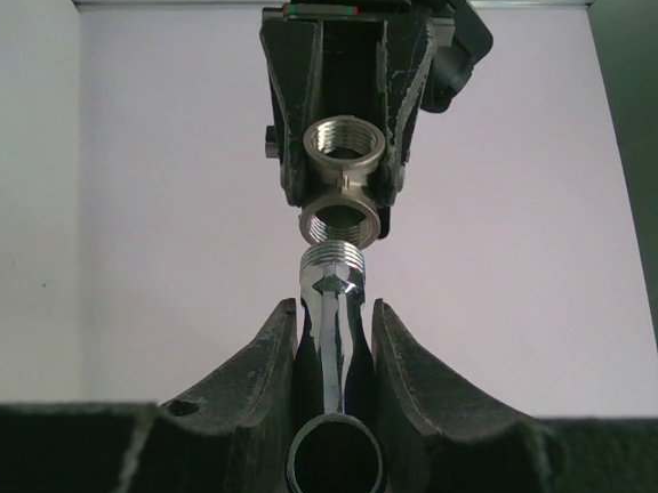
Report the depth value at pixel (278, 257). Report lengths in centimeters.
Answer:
80.9 centimeters.
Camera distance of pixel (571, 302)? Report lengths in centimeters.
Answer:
82.2 centimeters.
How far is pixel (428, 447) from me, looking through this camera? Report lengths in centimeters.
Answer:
5.5 centimeters.
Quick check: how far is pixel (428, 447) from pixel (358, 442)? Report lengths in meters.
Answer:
0.047 meters.
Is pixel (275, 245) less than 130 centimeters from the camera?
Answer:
Yep.
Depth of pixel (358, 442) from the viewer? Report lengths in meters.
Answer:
0.099 meters.
